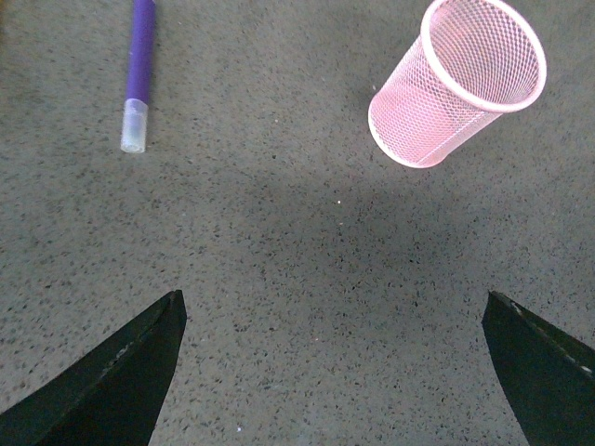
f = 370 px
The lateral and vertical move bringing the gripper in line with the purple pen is 13 cm left and 7 cm up.
